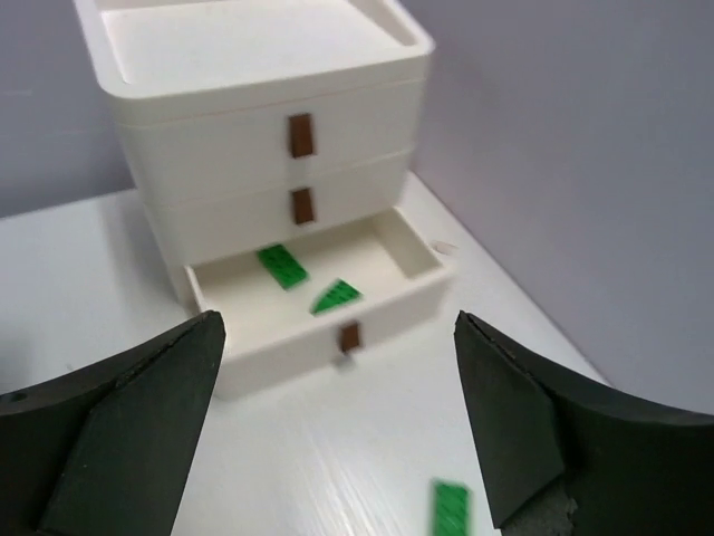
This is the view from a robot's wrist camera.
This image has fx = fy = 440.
Prompt: If a spotlight sweeping sideways lit the block at (452, 505) first and then the green lego at (273, 257), which way was it moving, right or left?
Response: left

Prompt: If the image is cropped to the columns between its left edge and the green lego at (273, 257)'s center, is the block at (452, 505)'s center inside the crop?
Response: no

